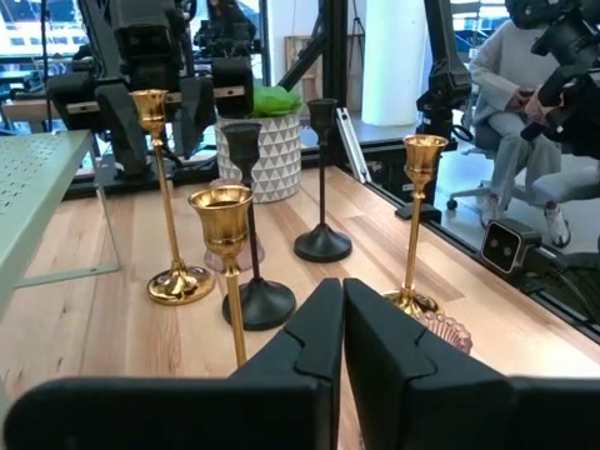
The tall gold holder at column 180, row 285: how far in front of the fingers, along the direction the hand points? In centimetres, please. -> 26.5 cm.
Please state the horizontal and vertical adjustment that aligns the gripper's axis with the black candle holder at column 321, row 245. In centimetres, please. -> 0.6 cm right, 12.2 cm down.
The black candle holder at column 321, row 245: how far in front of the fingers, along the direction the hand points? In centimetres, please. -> 33.8 cm.
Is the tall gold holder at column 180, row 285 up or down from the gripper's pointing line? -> Down.
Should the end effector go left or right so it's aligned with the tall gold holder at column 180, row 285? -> Left.
